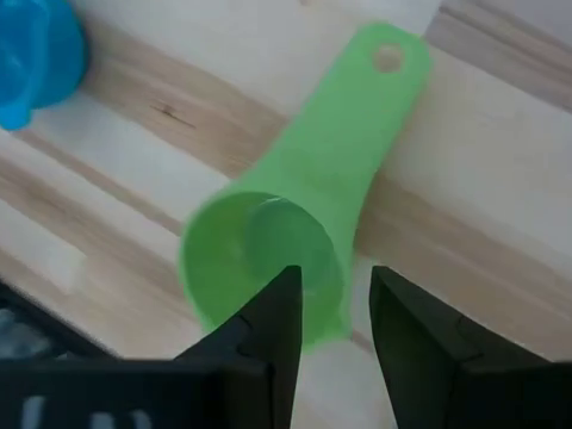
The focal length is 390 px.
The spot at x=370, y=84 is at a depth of 6.4in.
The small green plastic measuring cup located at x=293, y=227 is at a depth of 6.8in.
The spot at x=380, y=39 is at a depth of 6.2in.
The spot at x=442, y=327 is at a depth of 2.7in.
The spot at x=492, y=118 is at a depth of 6.0in.
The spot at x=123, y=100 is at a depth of 8.2in.
